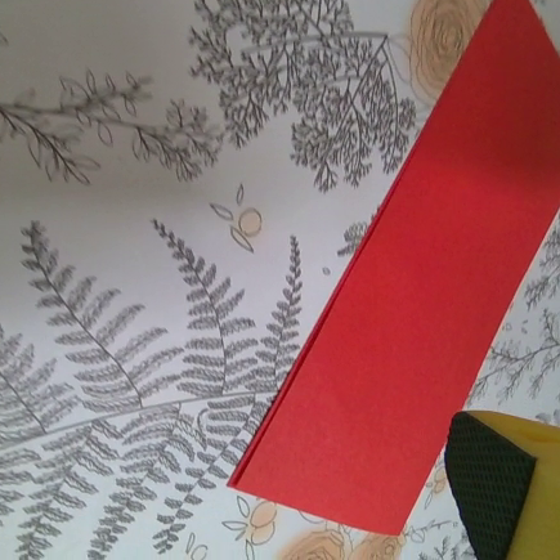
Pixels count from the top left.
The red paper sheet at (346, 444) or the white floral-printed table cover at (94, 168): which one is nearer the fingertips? the white floral-printed table cover
